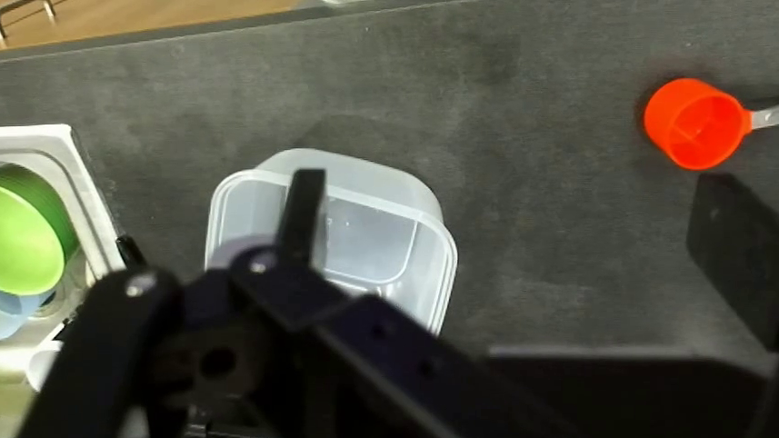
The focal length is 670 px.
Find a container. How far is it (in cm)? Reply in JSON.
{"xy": [390, 259], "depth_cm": 55.5}
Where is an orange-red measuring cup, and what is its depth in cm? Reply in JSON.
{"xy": [697, 120], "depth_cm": 42.8}
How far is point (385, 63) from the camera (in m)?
0.484
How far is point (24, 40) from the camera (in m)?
0.757
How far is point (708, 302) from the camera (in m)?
0.522
